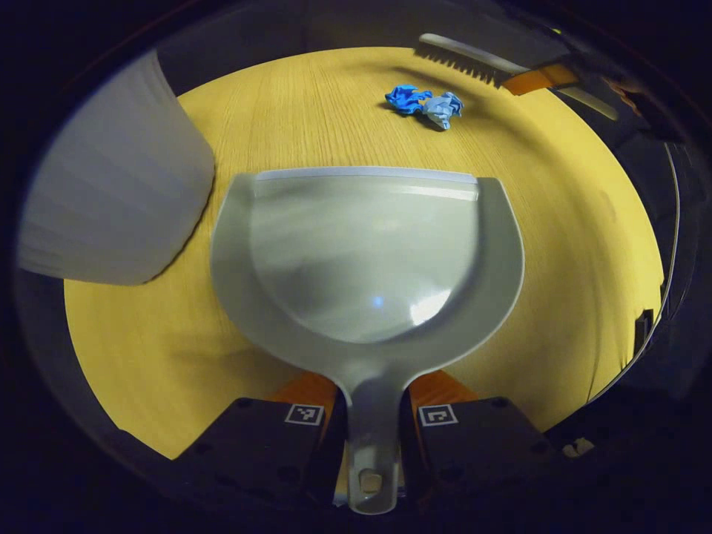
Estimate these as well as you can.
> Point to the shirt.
not found
